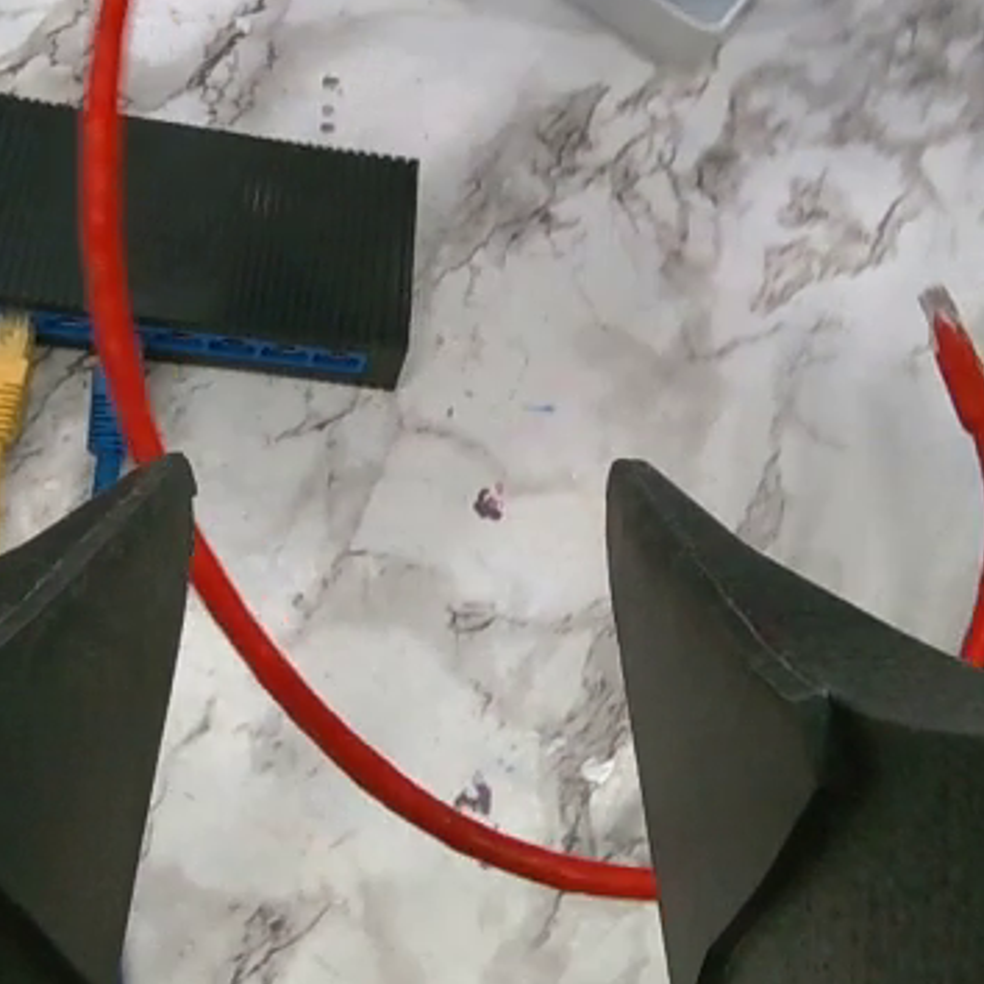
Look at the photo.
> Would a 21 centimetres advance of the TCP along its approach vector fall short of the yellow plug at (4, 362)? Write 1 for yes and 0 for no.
0
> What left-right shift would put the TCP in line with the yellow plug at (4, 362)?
left by 10.9 centimetres
